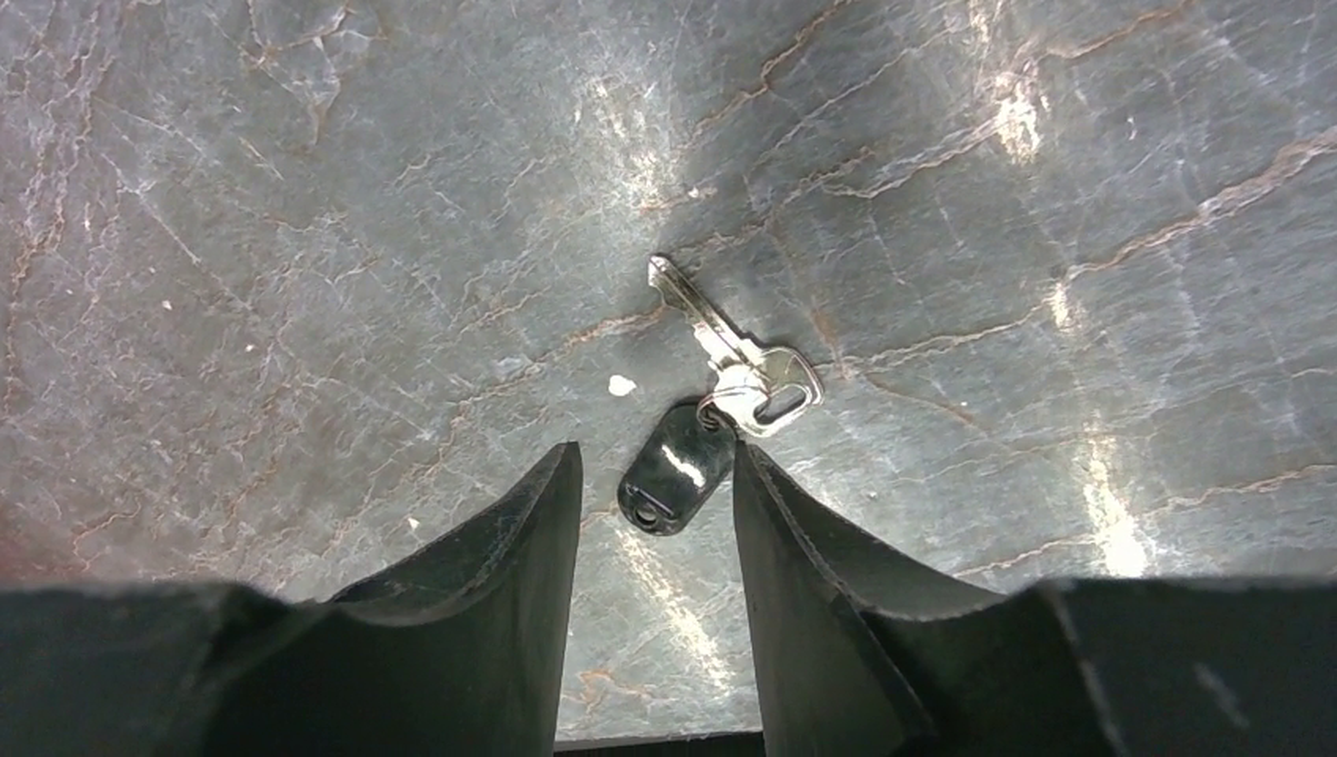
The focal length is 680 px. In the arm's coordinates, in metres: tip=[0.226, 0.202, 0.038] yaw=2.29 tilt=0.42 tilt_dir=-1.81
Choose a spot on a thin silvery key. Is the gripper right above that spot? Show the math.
Thin silvery key: pixel (768, 387)
Going straight down, the gripper lands at: (684, 393)
Error right in the image ≈ 0.022 m
Error up in the image ≈ 0.005 m
Image right, in the arm's axes = (cos(yaw), sin(yaw)) = (cos(2.29), sin(2.29)) = (-0.659, 0.752)
Image up, in the arm's axes = (-sin(yaw), cos(yaw)) = (-0.752, -0.659)
Move = error right * image right + error up * image up = 0.022 * (-0.659, 0.752) + 0.005 * (-0.752, -0.659) = (-0.018, 0.013) m
Goal = tip + move = (0.226, 0.202) + (-0.018, 0.013) = (0.208, 0.215) m
Length of the move = sqrt((-0.018)^2 + 0.013^2) = 0.022 m
Lined up (within 0.02 m)? 0.022 >= 0.02, so no
